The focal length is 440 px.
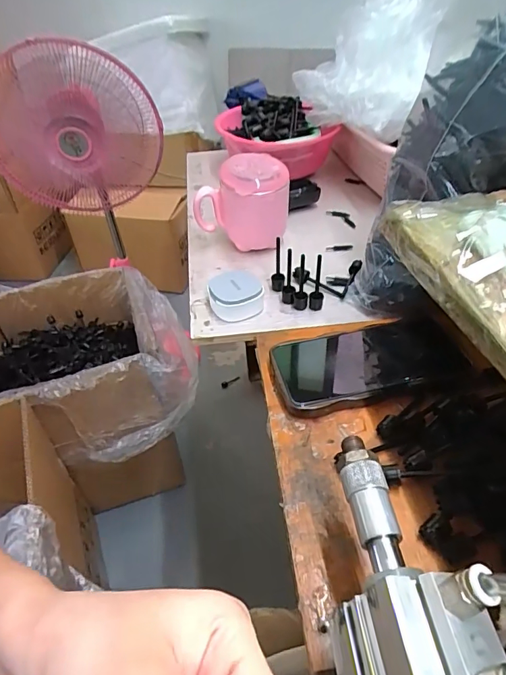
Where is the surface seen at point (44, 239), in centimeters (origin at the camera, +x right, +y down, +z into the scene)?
(-81.8, -38.6, 173.8)

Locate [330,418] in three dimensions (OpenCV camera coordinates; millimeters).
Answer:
(63, 66, 360)

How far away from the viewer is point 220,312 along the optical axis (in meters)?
0.457

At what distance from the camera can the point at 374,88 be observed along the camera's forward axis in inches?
21.07

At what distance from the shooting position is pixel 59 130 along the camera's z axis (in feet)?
2.778

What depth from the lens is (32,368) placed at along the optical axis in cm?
94.3

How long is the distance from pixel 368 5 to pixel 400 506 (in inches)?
22.84

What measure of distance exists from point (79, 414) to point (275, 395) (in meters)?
0.521

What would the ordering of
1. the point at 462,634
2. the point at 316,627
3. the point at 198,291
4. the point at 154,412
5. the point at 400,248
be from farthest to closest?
the point at 154,412
the point at 198,291
the point at 400,248
the point at 316,627
the point at 462,634

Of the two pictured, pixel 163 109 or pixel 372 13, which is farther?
pixel 163 109

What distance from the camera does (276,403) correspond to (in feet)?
1.231

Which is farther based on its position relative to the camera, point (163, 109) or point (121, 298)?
point (163, 109)

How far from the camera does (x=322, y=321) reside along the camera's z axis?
1.487 feet

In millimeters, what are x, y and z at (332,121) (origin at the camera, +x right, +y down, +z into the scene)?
(110, -299, 611)

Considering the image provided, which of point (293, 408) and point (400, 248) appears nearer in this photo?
point (400, 248)

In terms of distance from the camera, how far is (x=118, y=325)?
3.602 feet

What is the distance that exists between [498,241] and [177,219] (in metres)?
1.326

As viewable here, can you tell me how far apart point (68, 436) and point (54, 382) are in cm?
13.7

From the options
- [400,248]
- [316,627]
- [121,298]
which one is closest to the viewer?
[316,627]

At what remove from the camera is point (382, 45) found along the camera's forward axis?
537mm

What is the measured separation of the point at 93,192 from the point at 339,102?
2.020 ft

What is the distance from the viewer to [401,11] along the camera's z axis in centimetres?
51.8

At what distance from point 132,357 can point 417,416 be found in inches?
22.47
